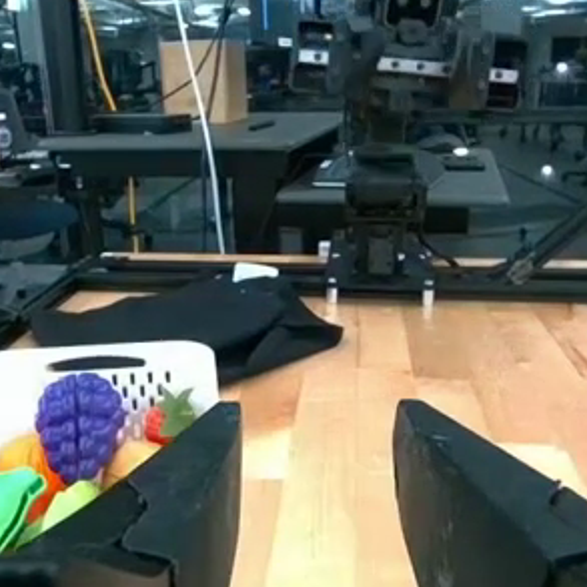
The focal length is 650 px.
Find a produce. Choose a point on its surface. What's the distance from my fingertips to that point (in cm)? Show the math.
Where the fingertips would meet: pixel (322, 430), depth ≈ 11.0 cm
Produce: pixel (81, 407), depth ≈ 37.0 cm
Ahead = object depth - fingertip depth = 37.0 - 11.0 = 26.0 cm
Right of the fingertips ≈ -11.3 cm
Down from the fingertips ≈ 3.3 cm
Distance = sqrt(ahead^2 + right^2 + down^2) = sqrt(26.0^2 + (-11.3)^2 + 3.3^2) = 28.5 cm
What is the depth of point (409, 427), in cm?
9.6
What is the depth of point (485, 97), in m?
0.487
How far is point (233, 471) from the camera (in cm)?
8.5
